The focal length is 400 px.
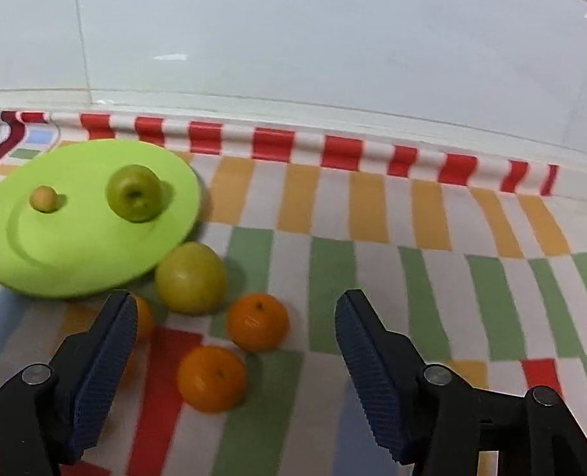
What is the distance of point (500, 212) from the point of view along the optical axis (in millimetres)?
401

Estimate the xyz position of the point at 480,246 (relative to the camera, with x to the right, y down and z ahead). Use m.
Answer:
(0.184, 0.013, 0.360)

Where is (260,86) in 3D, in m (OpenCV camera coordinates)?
(-0.033, -0.159, 0.396)

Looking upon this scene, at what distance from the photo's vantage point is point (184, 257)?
0.26 metres

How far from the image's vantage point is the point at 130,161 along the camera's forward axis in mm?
384

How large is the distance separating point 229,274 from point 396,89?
255 mm

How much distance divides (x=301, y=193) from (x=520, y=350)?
9.96 inches

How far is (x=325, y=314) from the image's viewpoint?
29.1 cm

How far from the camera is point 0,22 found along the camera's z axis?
13.17 inches

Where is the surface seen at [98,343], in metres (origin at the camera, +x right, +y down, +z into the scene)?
(-0.045, 0.026, 0.084)

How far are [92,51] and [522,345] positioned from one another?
1.703 feet

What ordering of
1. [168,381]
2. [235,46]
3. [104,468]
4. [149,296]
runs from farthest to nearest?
[235,46]
[149,296]
[168,381]
[104,468]

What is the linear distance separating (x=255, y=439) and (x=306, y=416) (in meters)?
0.04

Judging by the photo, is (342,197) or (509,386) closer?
(509,386)

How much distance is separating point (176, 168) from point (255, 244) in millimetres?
116

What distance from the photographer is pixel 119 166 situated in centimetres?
38.1

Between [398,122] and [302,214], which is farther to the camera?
[398,122]

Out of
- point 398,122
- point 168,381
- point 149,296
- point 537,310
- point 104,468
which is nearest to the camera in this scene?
point 104,468

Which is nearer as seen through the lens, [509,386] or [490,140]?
[509,386]

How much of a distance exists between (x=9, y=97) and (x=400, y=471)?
590 mm

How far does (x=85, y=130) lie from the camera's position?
1.369ft

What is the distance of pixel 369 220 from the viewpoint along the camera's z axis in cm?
37.2

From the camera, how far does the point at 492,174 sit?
416 mm
